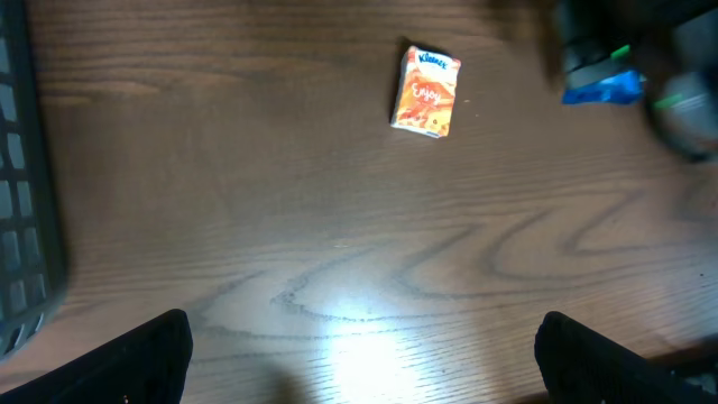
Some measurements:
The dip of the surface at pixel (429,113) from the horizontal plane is 6 deg.
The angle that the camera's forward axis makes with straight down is 9 deg.
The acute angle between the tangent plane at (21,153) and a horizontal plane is 79 deg.
